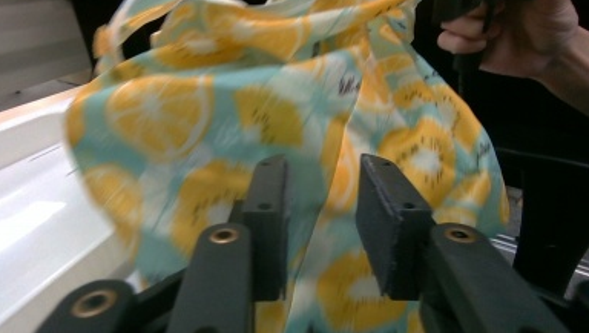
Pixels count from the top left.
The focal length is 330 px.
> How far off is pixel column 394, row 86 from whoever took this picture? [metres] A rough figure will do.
As far as I can tell, pixel column 394, row 86 is 0.16 m from the camera.
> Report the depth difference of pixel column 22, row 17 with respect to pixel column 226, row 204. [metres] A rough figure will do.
The range offset of pixel column 22, row 17 beyond pixel column 226, row 204 is 1.29 m.
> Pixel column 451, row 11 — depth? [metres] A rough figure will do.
From where the picture was taken, pixel column 451, row 11 is about 0.20 m away.
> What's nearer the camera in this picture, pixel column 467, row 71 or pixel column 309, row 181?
Between pixel column 467, row 71 and pixel column 309, row 181, the one that comes first in depth is pixel column 309, row 181.
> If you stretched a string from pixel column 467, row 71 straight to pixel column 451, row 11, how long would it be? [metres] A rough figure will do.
Going straight from pixel column 467, row 71 to pixel column 451, row 11 covers 0.09 m.
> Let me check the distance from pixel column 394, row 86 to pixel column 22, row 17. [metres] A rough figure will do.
The actual distance between pixel column 394, row 86 and pixel column 22, row 17 is close to 1.86 m.
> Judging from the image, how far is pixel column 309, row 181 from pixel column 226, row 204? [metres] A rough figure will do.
From pixel column 309, row 181 to pixel column 226, row 204 it is 0.03 m.
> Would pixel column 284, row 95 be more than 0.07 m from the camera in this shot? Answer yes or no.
yes
